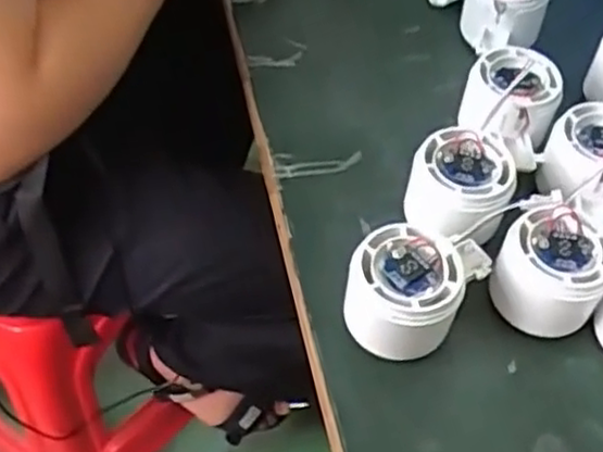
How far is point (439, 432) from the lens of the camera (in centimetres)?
40.0

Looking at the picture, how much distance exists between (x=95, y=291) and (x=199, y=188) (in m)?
0.133

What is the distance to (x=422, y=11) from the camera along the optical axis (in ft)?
2.088

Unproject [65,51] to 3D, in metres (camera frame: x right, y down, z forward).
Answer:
(-0.151, -0.111, 0.494)

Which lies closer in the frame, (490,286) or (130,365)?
(490,286)

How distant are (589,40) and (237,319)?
1.265 ft

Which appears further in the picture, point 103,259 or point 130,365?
point 130,365

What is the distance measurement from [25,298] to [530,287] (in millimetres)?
463

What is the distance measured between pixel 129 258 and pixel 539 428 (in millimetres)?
403

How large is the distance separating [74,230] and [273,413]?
45.5 centimetres

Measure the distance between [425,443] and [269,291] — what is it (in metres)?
0.293

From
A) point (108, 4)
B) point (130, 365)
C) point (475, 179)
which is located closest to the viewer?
point (475, 179)

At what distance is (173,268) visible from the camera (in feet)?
2.256

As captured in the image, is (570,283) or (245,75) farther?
(245,75)

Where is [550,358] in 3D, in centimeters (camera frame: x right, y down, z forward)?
(13.8, 7.3, 42.5)

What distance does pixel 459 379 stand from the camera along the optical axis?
421 millimetres

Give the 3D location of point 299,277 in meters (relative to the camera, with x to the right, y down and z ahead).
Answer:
(-0.001, 0.031, 0.468)

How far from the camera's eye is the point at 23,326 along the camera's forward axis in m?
0.776

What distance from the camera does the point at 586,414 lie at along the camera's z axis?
405mm

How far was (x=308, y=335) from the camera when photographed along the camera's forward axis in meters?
0.421

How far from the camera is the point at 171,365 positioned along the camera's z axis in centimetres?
88.1

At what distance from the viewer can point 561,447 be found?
394 millimetres

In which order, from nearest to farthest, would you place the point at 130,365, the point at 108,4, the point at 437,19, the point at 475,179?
the point at 475,179 < the point at 108,4 < the point at 437,19 < the point at 130,365
